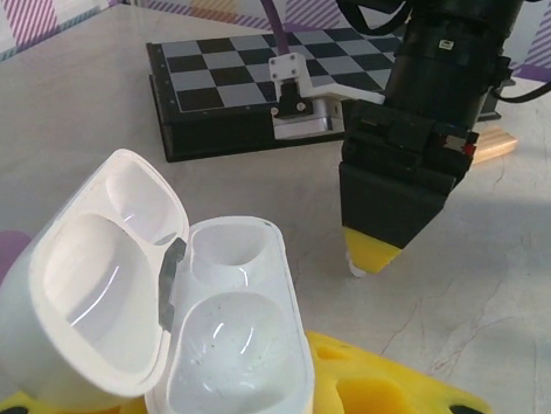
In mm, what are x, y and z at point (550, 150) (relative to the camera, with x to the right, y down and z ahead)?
(266, -56, 465)

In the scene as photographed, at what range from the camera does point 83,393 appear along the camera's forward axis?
51 mm

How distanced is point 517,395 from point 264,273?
250 mm

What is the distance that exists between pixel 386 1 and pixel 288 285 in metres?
0.222

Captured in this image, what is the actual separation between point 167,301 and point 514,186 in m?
0.414

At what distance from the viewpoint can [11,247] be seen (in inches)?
11.48

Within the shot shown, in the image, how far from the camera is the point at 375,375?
0.236ft

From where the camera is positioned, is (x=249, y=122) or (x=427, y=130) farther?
(x=249, y=122)

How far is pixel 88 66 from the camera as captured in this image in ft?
1.806

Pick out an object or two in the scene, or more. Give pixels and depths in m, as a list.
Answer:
- white charging case [217, 359]: 0.066 m
- checkerboard slab [252, 90]: 0.438 m

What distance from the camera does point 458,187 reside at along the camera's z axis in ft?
1.355

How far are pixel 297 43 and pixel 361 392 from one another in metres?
0.506

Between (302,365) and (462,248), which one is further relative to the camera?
(462,248)

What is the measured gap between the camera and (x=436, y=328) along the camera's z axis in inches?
11.93

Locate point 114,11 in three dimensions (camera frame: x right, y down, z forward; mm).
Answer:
(-259, -316, 704)

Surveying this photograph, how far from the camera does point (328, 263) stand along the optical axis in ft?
1.102

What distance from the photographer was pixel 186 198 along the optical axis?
378mm

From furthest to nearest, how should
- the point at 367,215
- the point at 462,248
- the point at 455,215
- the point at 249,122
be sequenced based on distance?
the point at 249,122 → the point at 455,215 → the point at 462,248 → the point at 367,215
